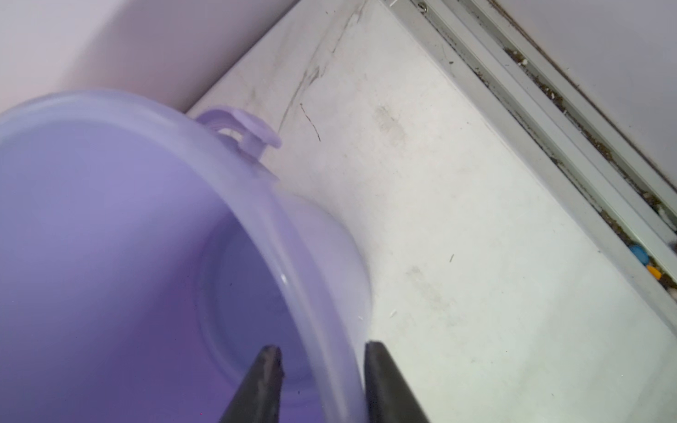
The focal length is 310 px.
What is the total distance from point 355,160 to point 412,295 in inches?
4.26

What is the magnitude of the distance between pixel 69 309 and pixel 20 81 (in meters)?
0.18

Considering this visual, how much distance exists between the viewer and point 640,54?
0.21 meters

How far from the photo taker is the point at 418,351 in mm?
242

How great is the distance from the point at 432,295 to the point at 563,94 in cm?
18.0

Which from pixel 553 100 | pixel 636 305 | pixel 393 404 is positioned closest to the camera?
pixel 393 404

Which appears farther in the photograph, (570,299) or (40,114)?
(570,299)

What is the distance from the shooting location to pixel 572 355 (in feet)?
0.72

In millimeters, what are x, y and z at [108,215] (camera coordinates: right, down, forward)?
(-110, 1, 142)

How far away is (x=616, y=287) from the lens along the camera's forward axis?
0.706 ft

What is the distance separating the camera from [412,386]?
0.799ft

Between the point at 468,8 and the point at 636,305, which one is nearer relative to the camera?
the point at 636,305

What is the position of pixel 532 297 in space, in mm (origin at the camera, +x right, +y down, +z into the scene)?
(132, 54, 225)

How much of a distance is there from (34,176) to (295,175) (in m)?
0.18

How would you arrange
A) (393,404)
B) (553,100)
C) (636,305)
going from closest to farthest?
(393,404)
(636,305)
(553,100)

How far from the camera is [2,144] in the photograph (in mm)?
94

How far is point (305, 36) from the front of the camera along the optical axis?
0.27 m

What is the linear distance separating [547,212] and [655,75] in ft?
0.35

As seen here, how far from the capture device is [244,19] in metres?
0.28

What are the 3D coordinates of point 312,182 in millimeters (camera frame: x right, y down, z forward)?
(-23, -24, 265)

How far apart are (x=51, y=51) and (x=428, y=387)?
1.167ft

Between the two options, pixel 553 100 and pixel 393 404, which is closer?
pixel 393 404

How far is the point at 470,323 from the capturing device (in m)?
0.23
